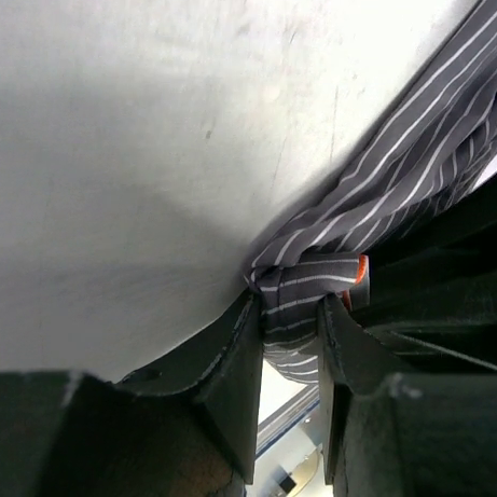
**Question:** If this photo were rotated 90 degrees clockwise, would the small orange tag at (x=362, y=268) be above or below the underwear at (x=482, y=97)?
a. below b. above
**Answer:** b. above

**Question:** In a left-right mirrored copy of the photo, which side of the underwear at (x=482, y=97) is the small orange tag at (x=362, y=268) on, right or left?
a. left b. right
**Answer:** b. right

